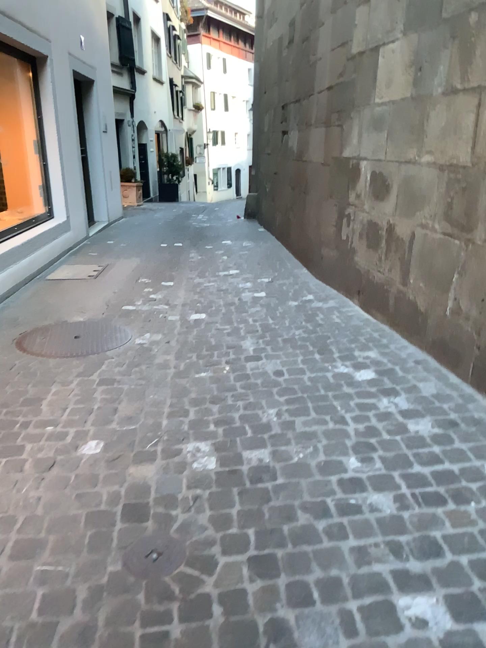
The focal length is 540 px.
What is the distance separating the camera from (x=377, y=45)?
3443 millimetres

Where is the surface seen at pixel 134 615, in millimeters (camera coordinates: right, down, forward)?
(-286, 791, 1424)

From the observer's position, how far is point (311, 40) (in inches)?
195

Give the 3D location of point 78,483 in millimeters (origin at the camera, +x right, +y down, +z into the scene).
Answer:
(-607, 619, 1994)

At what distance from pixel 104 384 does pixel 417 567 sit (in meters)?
1.81

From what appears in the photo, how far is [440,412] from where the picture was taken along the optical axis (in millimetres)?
2354

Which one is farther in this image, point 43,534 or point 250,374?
point 250,374

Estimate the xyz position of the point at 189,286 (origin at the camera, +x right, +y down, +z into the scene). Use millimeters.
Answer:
(-450, -266, 4633)

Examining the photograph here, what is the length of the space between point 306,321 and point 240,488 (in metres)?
1.86

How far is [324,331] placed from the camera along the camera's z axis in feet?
11.3

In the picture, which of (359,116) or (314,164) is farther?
(314,164)

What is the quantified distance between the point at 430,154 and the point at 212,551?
90.9 inches

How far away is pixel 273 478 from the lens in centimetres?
197

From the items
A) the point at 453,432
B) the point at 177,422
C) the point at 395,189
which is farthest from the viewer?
the point at 395,189

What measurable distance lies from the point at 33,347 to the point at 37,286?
59.8 inches

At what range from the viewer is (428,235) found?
9.65 feet

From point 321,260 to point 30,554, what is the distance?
3559 millimetres

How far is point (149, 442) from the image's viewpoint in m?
2.25

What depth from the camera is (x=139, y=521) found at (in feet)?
5.85

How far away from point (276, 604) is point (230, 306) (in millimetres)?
2757

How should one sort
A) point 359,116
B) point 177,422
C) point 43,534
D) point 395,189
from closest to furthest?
1. point 43,534
2. point 177,422
3. point 395,189
4. point 359,116

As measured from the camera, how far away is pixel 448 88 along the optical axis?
269 cm

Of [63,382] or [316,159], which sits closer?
[63,382]
